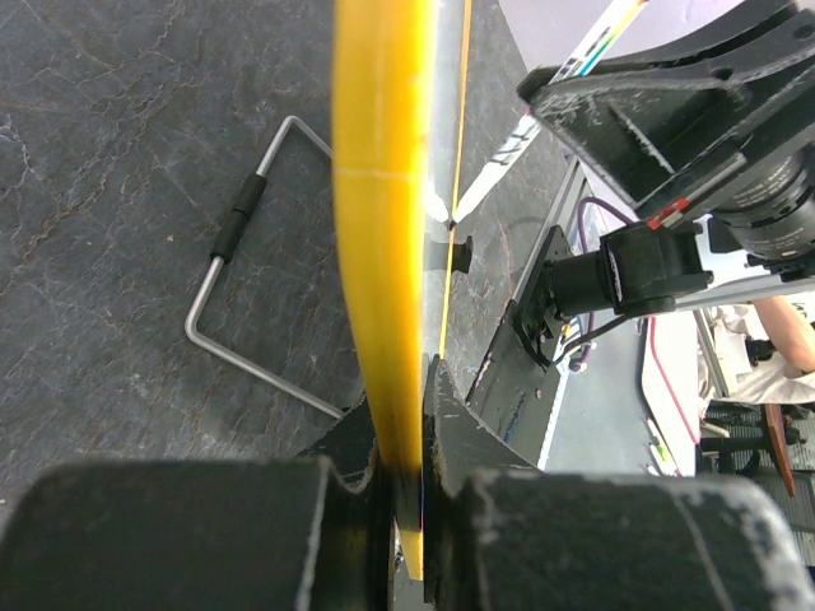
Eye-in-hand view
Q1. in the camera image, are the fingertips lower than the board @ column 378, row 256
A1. yes

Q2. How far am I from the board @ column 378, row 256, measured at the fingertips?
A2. 9 centimeters

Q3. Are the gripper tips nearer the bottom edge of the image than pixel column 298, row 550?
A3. no

